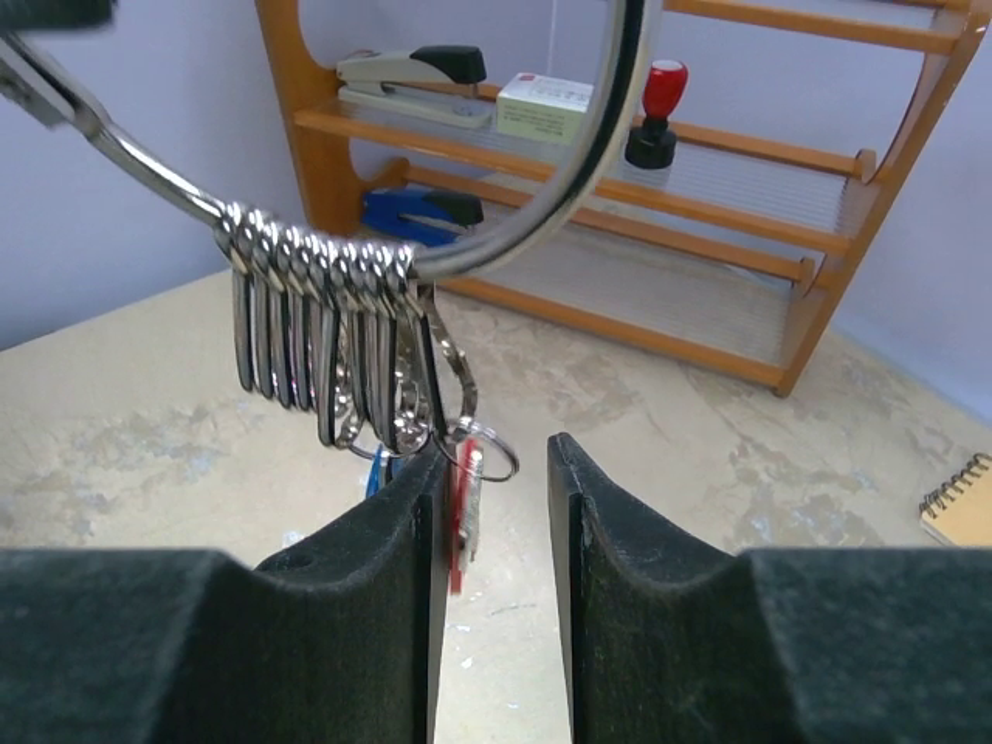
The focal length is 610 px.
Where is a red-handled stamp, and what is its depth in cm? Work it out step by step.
Position in the image: (659, 109)
Edge pixels: (647, 170), (665, 61)
Span in the image = sqrt((665 - 647)**2 + (170 - 61)**2) = 110 px
Real span ~ 8.1 cm
Distance from the camera = focal length * real span / span in the image = 610 * 8.1 / 110 = 44.9 cm
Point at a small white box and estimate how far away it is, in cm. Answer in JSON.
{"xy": [544, 106], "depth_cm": 50.9}
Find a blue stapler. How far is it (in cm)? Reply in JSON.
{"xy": [420, 210], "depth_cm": 65.0}
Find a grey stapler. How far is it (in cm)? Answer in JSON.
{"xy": [406, 72], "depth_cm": 53.9}
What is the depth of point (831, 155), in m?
0.52
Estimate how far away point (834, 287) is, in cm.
44.4
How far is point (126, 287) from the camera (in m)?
0.63
